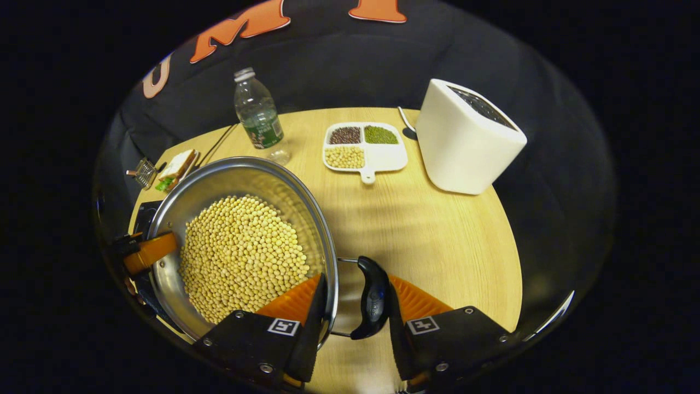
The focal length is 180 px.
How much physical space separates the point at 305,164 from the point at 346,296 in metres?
0.273

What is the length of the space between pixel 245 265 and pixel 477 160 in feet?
1.137

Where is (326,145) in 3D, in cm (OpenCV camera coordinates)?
(-4.9, -12.4, 33.0)

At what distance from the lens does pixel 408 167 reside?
1.051 feet

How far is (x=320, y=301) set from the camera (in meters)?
0.099

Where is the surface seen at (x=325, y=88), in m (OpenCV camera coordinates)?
(-0.088, -0.429, 0.477)

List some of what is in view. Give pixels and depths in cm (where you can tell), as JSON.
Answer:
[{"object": "white toaster-like box", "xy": [467, 148], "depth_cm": 18.9}, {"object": "cooktop", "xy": [143, 216]}, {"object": "pot", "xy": [229, 180], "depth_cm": 19.2}]

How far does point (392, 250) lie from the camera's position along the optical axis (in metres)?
0.232

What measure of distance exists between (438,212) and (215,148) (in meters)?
0.606

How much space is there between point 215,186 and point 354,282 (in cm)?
24.1

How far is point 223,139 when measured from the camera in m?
0.411

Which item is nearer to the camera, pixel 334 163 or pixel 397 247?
pixel 397 247

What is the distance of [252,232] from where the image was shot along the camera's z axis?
0.194m

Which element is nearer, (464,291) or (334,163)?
(464,291)

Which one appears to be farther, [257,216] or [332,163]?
[332,163]

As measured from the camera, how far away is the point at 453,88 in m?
0.239

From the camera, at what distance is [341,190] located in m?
0.293

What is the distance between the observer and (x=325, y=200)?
0.934 ft
